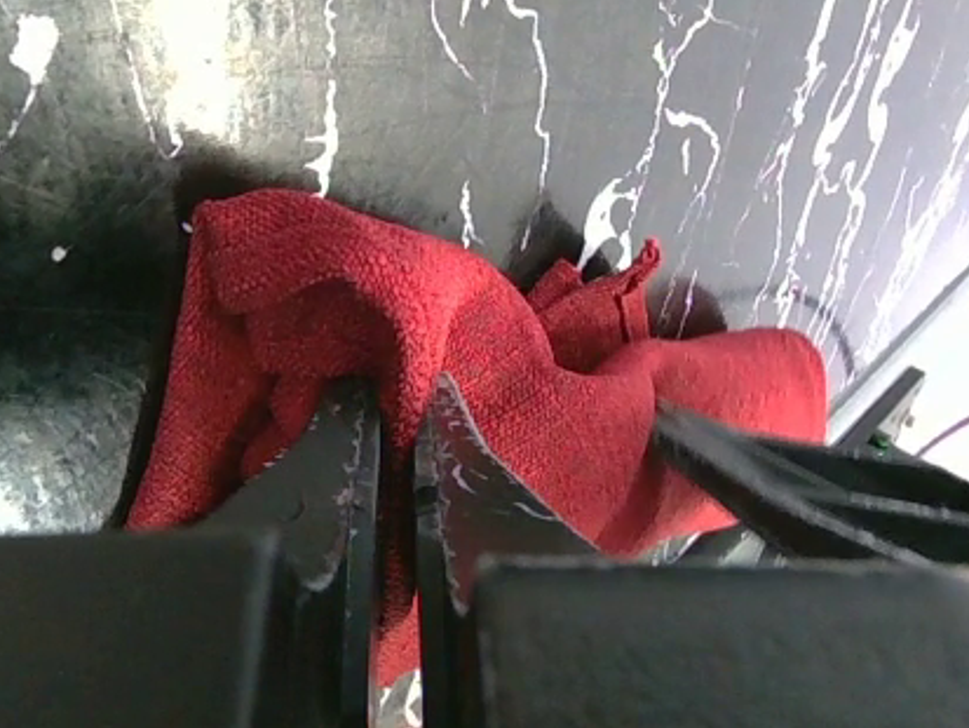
Is it a move to the right to line the TCP up with the red cloth located at (x=306, y=292)? Yes or no?
No.
